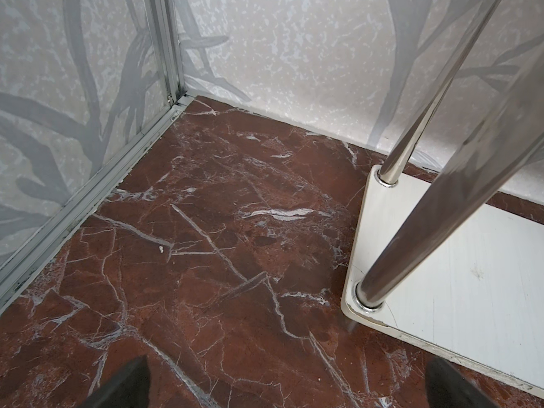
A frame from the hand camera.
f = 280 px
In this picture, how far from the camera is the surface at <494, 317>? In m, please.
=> Approx. 0.250 metres.
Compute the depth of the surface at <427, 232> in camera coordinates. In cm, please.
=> Approx. 16.1 centimetres.
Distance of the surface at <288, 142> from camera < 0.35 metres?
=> No.
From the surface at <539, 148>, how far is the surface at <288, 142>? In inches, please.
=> Approx. 15.3 inches.
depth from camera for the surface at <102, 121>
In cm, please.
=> Approx. 44.3 centimetres.
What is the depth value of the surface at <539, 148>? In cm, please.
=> Approx. 10.4 centimetres.
